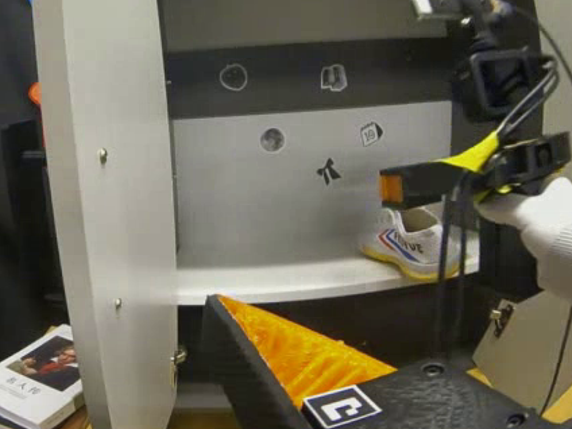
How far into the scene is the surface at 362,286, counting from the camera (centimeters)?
51.7 cm
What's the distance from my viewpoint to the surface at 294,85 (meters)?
0.617 m
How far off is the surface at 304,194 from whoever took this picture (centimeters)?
66.6 cm
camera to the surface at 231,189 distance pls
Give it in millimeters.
635 mm
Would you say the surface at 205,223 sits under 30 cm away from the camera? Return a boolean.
False
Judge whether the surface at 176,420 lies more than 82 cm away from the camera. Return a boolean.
False
